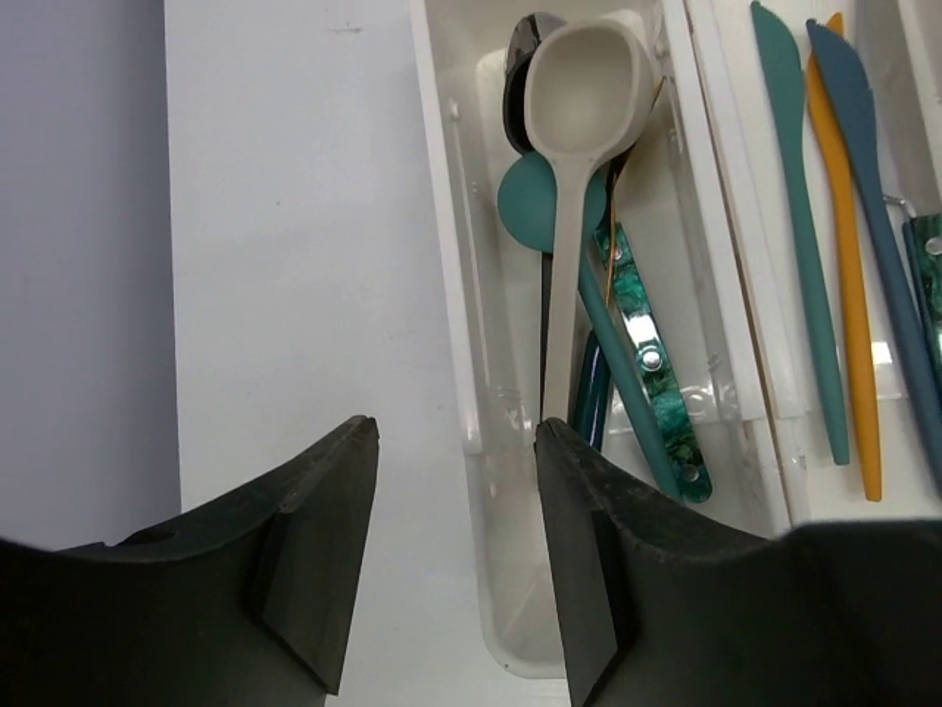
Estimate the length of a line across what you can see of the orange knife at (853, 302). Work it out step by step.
Physical span ≈ 16.3 cm
Endpoints: (821, 73), (881, 499)
Span in the image = √((881 - 821)² + (499 - 73)²) = 430 px
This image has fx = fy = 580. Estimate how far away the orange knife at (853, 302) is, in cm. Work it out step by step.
Depth = focal length · physical span / span in the image = 580 · 16.3 / 430 = 22.0 cm
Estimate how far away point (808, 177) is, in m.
0.22
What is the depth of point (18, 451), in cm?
26.5
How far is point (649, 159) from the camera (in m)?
0.24
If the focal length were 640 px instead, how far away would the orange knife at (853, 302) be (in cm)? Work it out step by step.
Depth = focal length · physical span / span in the image = 640 · 16.3 / 430 = 24.3 cm
